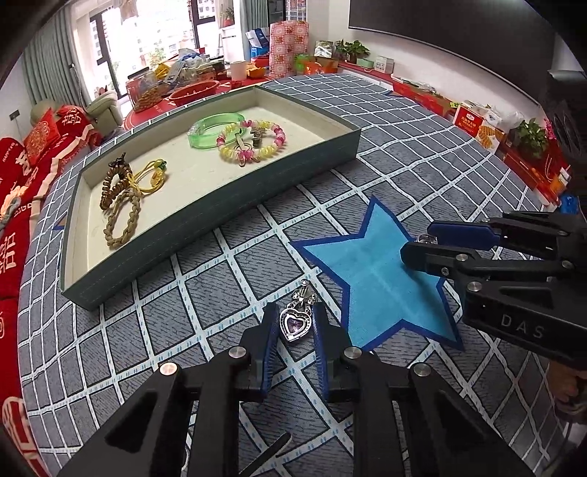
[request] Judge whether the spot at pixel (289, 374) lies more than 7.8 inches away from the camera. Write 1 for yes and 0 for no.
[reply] 0
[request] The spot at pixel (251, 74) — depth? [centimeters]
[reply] About 77.6 centimeters from the camera.
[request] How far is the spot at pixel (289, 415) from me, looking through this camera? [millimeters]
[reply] 97 millimeters, roughly.
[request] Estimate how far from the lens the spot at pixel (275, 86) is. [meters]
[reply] About 0.370 meters from the camera.
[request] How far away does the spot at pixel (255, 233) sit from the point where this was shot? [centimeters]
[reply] I'd say 16.1 centimeters.
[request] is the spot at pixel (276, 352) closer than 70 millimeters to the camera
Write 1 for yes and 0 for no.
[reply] 0
